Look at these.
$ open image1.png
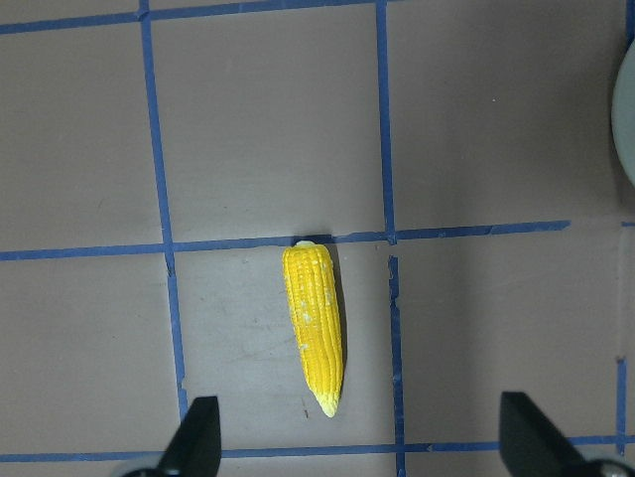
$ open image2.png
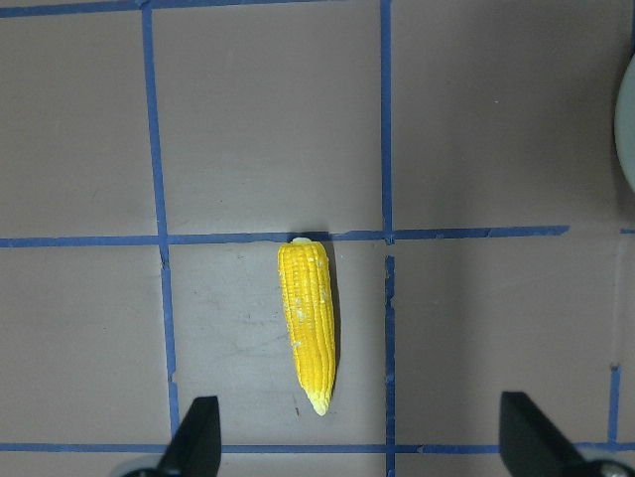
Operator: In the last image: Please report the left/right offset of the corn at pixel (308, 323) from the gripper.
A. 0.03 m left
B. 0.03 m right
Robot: A
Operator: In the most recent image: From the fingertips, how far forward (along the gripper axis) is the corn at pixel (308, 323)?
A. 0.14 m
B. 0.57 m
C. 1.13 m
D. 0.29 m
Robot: D
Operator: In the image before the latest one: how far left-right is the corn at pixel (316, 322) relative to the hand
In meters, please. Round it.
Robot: 0.02 m left.
